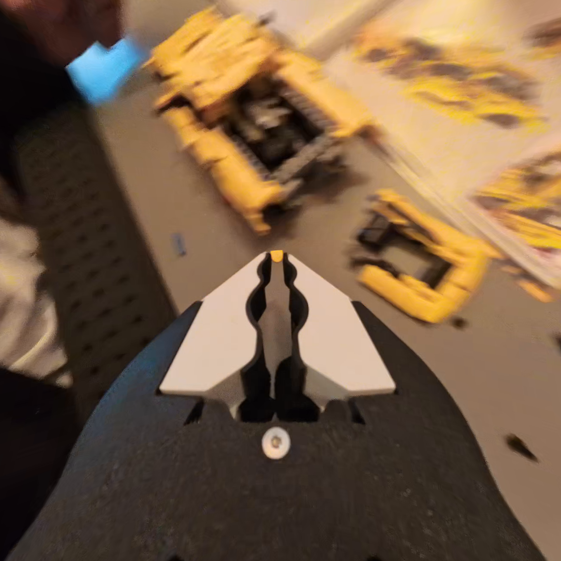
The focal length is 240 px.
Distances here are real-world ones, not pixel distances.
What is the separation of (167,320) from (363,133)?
0.24 meters

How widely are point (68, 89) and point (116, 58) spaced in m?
0.08

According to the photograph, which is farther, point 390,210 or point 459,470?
point 390,210

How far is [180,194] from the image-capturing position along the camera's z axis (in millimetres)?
249

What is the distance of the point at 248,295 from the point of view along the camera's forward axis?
9.8cm

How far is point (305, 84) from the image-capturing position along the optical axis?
182mm

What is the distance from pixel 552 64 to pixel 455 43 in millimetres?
73

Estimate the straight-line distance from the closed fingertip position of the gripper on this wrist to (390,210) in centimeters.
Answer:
9.4

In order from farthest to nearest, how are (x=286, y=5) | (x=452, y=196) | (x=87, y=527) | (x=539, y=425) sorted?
(x=286, y=5) → (x=452, y=196) → (x=539, y=425) → (x=87, y=527)

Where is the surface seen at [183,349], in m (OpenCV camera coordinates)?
(-0.031, 0.022, 0.075)

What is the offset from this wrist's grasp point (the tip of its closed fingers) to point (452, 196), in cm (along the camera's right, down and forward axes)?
(13.6, -5.0, 3.2)

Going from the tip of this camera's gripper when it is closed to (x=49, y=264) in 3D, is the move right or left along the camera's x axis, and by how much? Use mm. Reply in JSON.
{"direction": "left", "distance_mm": 225}

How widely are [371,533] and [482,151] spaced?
0.25m

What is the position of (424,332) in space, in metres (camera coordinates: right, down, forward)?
(0.105, 0.037, 0.171)

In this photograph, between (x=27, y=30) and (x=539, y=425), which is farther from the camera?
(x=27, y=30)

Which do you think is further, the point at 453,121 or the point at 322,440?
the point at 453,121

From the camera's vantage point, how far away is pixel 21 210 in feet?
0.89

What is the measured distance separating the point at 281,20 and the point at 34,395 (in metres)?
0.41

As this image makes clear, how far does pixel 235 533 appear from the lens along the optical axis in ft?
0.13

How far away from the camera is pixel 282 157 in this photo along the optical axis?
0.20 m

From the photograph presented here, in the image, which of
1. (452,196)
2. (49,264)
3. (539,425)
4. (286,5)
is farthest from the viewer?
(286,5)

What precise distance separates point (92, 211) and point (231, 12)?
29.3 centimetres

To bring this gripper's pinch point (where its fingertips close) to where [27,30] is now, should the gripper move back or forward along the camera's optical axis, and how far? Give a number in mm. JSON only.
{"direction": "forward", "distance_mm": 87}

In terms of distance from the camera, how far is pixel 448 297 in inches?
6.53

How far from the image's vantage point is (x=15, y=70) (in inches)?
10.03

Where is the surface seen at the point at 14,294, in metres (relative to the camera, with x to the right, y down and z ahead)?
(-0.241, 0.012, 0.213)

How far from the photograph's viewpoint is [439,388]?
0.06 metres
